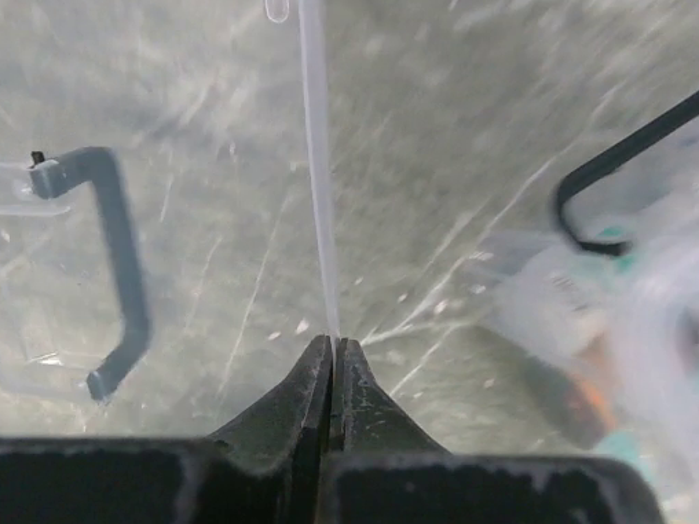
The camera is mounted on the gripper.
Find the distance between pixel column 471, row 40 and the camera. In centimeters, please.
24.9cm.

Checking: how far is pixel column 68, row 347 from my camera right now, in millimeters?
225mm.

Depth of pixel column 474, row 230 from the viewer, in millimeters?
259mm.

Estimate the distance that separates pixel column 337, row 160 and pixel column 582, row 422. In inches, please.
7.5in.

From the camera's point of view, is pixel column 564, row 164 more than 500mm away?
Nope.

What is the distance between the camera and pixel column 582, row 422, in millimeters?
282mm.

